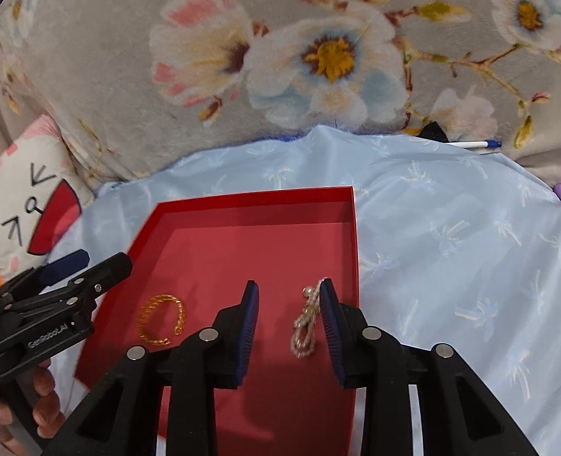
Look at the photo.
The light blue cloth located at x=466, y=257 appears at a camera distance of 187 mm.
The estimated depth of the pen located at x=474, y=144 from the camera is 281 mm.
In the real scene, the light blue cloth located at x=466, y=257 and the shallow red box located at x=256, y=200 are separated by 226 mm, point to point.
Seen from the camera, of the point at x=82, y=222 and the point at x=298, y=86 the further one is the point at x=82, y=222.
